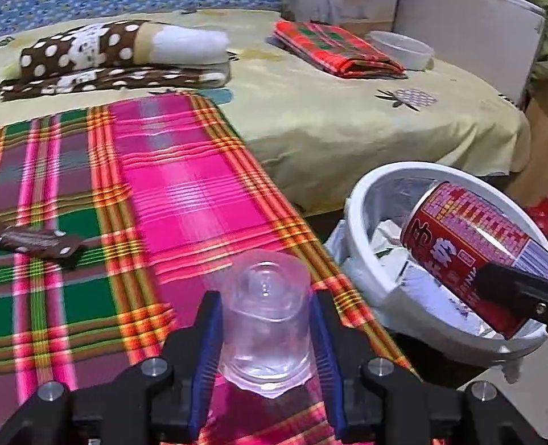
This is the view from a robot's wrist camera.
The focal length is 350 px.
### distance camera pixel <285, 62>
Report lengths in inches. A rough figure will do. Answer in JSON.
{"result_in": 32}

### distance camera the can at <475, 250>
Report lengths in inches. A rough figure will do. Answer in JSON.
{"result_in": 6}

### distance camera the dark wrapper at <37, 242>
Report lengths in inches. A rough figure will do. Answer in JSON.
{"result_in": 9}

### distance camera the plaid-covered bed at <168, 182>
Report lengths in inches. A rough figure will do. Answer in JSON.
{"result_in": 12}

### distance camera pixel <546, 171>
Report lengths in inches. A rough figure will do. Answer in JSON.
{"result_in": 34}

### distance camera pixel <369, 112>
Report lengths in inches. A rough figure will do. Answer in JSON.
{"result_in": 26}

